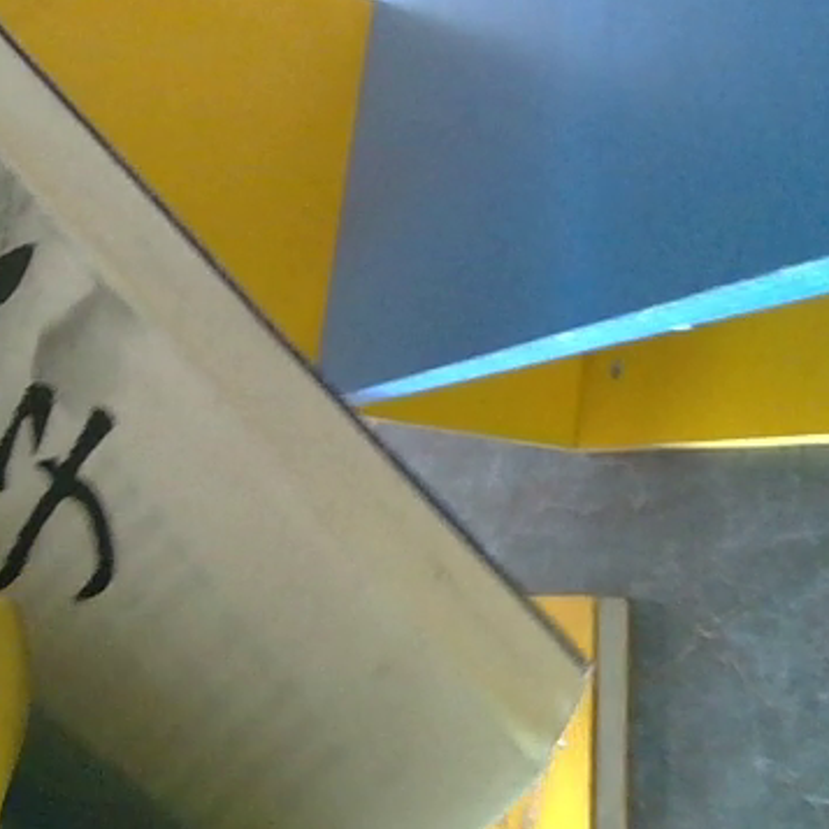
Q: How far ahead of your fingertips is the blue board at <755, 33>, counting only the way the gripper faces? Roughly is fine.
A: Around 9 cm.
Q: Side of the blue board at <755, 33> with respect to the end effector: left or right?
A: Right.
